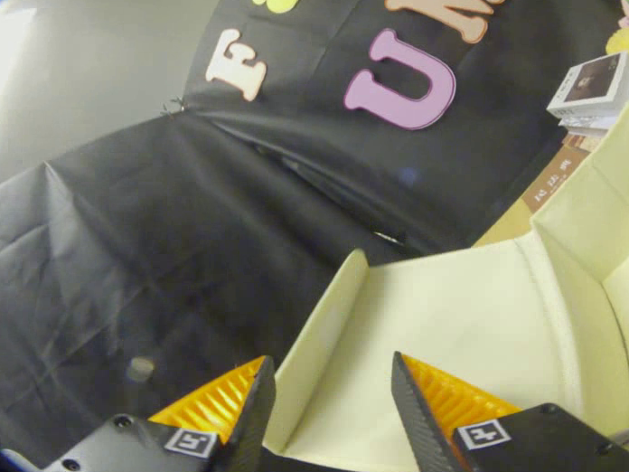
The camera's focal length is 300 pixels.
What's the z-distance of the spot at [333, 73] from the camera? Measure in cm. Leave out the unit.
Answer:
82.5
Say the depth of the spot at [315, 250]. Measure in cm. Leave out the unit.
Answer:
94.1
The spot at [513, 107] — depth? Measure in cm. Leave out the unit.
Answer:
62.3
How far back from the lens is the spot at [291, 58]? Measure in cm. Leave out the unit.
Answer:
85.1
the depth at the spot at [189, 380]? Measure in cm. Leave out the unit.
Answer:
60.7
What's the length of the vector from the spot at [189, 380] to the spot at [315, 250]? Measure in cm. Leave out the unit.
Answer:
58.3
